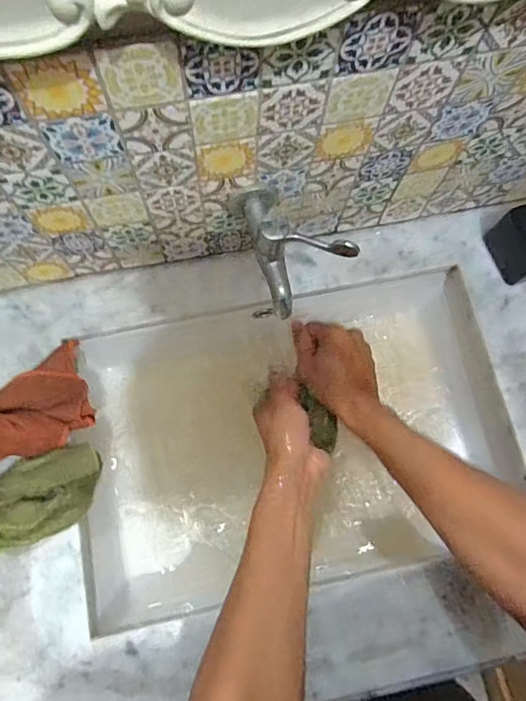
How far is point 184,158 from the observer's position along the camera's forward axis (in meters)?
0.373

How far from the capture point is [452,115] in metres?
0.392

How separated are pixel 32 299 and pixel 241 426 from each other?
29.0 cm

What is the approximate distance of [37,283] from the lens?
540 mm

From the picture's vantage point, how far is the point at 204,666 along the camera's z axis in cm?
38.2

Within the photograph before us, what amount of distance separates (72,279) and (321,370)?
292 millimetres

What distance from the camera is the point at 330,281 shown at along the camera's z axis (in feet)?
1.823

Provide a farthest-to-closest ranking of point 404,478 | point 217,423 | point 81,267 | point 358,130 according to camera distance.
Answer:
point 217,423
point 81,267
point 404,478
point 358,130

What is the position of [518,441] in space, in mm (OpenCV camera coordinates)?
(266, 93, 536)

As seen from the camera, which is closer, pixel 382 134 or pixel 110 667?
pixel 382 134

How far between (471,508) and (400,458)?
0.231 feet

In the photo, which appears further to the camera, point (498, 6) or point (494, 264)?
point (494, 264)

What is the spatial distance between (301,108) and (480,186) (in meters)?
0.281

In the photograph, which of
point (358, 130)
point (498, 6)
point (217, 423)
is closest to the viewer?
point (498, 6)

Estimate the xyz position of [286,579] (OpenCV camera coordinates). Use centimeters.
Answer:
(1.8, 18.4, 41.7)

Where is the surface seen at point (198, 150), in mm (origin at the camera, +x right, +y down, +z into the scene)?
(-49, -152, 366)

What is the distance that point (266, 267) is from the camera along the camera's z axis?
0.437 metres

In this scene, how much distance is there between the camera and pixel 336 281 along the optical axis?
21.88 inches

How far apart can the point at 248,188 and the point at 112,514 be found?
0.424m

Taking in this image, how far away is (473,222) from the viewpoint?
0.576m

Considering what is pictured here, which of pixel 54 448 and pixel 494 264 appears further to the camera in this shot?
pixel 494 264

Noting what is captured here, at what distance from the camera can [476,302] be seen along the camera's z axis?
0.560 m

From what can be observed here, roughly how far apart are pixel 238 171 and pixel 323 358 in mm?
215
